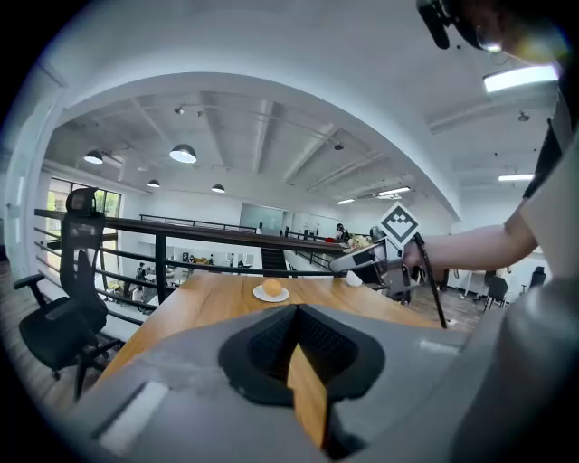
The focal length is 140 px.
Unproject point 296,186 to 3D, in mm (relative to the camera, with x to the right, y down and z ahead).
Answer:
(181, -2394, 6497)

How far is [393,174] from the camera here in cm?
364.7

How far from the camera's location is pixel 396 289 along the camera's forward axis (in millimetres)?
213

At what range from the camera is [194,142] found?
344.7 centimetres

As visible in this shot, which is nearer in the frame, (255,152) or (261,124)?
(261,124)

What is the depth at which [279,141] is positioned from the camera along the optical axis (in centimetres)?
368.5

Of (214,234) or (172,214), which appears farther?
(172,214)

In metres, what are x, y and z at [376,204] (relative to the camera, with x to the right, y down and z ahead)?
(3.618, -1.313, 5.269)

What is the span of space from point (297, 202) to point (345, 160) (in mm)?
3108

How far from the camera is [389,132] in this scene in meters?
1.106

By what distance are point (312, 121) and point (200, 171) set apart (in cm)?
527.9

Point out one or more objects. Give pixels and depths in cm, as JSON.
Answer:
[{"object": "food", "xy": [272, 287], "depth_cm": 52.7}]

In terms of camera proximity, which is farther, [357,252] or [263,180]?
[263,180]

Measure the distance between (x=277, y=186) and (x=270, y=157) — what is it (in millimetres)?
1707

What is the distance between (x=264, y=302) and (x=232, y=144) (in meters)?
5.068

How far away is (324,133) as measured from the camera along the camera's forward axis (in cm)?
285.6

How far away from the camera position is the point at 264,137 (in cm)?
345.4

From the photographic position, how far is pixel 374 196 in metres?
4.518
